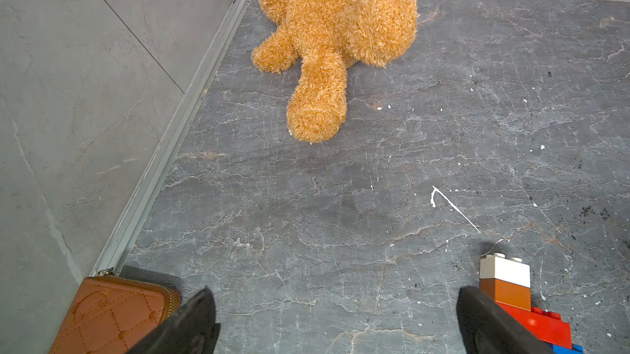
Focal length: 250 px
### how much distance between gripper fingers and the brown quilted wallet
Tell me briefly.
Around 27.2 centimeters, I'd say.

